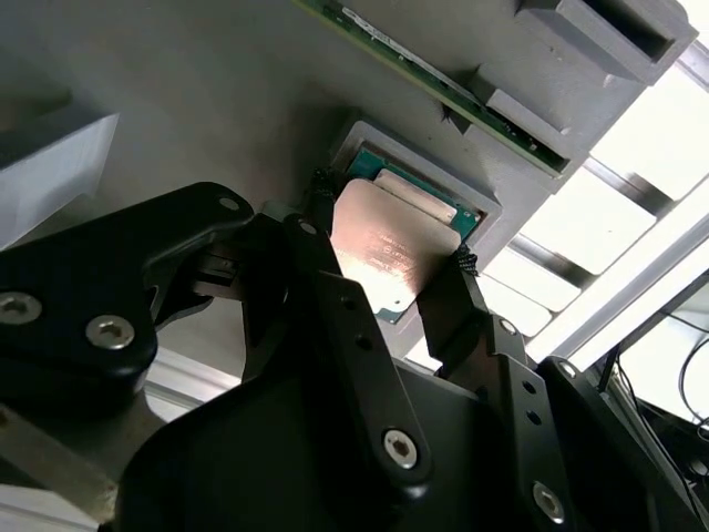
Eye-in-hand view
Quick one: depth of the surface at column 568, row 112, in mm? 140 millimeters
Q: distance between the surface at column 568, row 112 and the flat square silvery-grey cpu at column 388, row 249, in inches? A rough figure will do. 3 inches
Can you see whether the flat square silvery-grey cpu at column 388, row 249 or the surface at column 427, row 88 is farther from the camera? The flat square silvery-grey cpu at column 388, row 249
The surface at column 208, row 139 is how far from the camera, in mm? 147 millimeters
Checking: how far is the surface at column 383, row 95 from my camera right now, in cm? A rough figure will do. 14 centimeters
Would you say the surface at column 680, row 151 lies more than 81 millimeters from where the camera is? Yes
